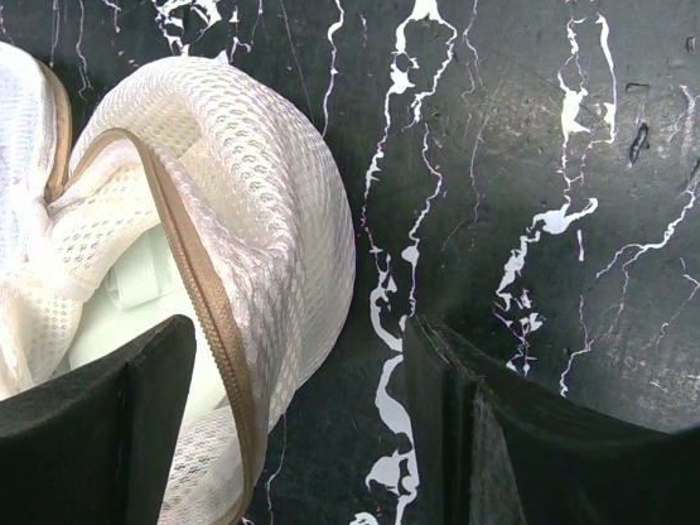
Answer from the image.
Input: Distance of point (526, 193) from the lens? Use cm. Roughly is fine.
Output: Maybe 21 centimetres.
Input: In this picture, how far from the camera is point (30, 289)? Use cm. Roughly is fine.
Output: Depth: 22 centimetres.
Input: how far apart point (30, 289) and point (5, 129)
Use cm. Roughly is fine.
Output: It comes to 11 centimetres.
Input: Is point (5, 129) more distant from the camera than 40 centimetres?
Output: nope
